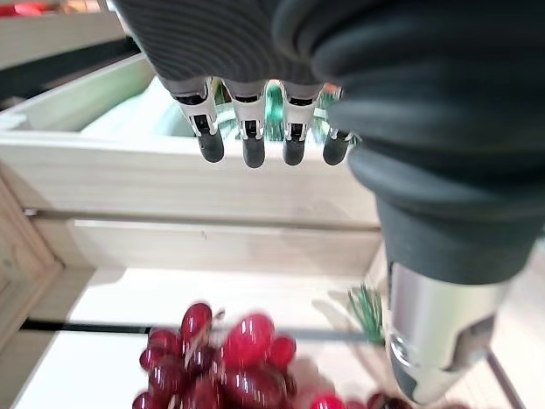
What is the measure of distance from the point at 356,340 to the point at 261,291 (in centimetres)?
11.0

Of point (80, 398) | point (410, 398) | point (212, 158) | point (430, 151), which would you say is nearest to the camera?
point (430, 151)

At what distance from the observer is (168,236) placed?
0.966ft

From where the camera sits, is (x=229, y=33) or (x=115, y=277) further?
(x=115, y=277)

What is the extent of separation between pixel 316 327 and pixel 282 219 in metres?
0.12

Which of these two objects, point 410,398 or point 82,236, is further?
point 82,236

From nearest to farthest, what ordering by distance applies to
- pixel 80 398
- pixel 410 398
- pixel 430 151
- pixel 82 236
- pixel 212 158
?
1. pixel 430 151
2. pixel 410 398
3. pixel 212 158
4. pixel 80 398
5. pixel 82 236

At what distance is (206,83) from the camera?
0.11 m

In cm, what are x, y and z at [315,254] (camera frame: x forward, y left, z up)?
(30.4, -4.8, -5.7)

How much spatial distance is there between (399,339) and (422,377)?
12mm

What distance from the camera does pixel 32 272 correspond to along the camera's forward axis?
264 millimetres

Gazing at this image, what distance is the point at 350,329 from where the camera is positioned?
27.1 cm

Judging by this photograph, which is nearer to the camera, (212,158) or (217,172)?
(212,158)

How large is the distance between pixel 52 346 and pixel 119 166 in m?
0.17

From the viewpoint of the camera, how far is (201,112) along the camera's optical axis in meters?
0.13

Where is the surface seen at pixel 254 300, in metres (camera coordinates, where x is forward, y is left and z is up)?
(0.292, 0.020, -0.105)

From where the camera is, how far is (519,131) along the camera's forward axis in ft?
0.15

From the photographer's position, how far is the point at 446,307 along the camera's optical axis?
0.205 feet

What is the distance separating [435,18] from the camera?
4.6 cm

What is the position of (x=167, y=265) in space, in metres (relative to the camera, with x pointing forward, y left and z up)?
(0.318, 0.123, -0.072)

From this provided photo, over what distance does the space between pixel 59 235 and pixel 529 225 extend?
1.155 ft

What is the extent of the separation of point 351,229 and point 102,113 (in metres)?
0.35

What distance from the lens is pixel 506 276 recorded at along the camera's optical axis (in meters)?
0.06
